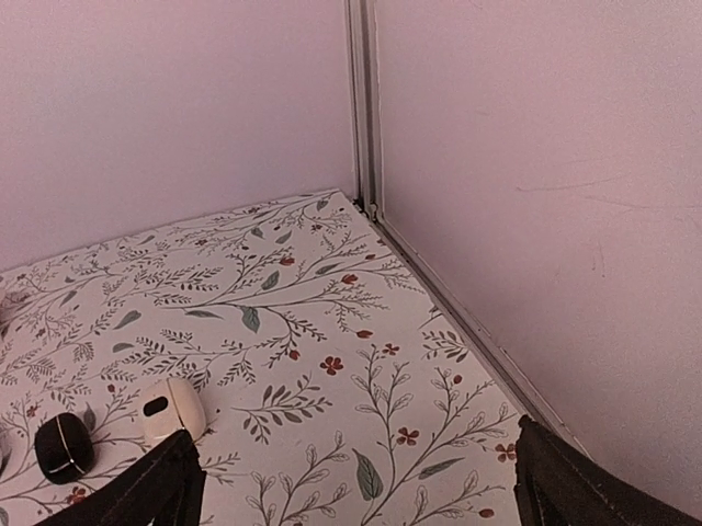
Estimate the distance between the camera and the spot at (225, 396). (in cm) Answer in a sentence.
It's 24.2 cm away.

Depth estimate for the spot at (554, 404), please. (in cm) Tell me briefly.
About 25.4 cm.

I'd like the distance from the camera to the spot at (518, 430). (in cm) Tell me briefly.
About 20.5 cm.

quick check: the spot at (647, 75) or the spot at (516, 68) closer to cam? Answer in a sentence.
The spot at (647, 75) is nearer.

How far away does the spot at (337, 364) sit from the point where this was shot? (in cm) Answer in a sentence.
It's 26.5 cm away.

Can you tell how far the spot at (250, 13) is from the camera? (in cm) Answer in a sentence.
It's 38.0 cm away.

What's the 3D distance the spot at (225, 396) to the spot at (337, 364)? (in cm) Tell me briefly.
Close to 8.4 cm.

